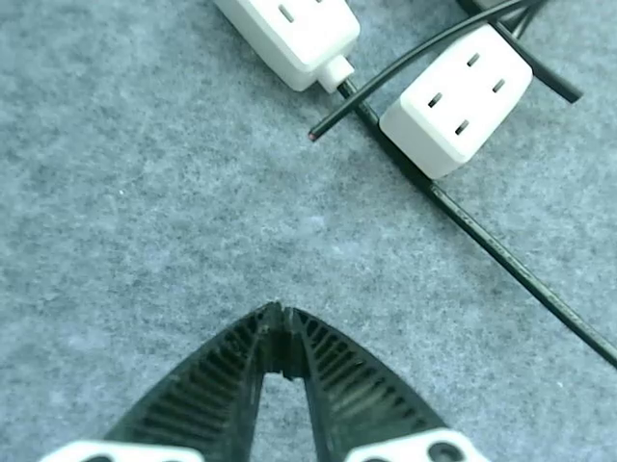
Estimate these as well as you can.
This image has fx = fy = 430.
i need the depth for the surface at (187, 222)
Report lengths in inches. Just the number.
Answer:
5.6
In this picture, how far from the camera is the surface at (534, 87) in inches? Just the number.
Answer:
6.6
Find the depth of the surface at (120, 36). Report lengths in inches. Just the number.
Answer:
5.7
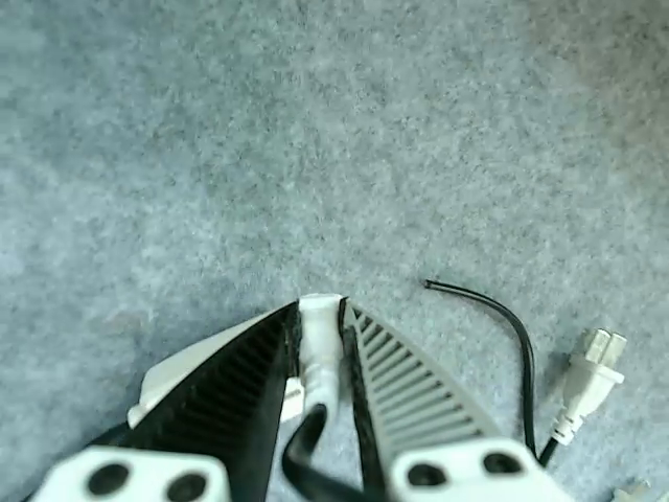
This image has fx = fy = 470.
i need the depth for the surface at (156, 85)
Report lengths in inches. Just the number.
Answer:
5.6
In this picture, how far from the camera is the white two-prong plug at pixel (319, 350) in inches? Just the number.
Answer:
4.8
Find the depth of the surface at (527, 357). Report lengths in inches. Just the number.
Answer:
8.9
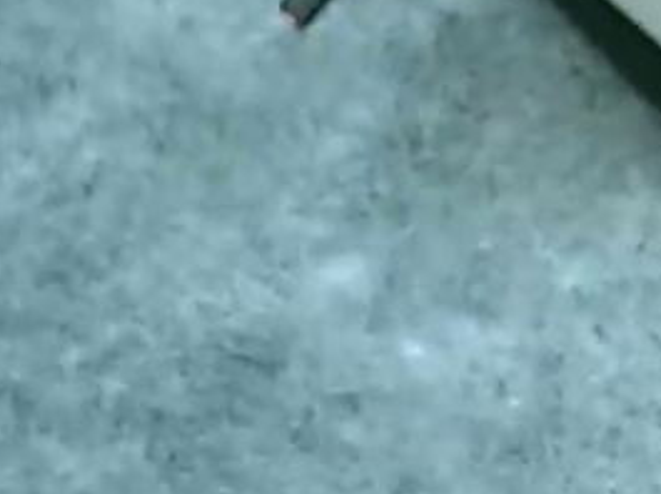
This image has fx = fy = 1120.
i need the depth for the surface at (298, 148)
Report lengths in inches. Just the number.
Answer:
6.2
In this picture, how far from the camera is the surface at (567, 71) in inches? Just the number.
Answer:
6.2
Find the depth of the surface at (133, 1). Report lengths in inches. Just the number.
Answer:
6.2
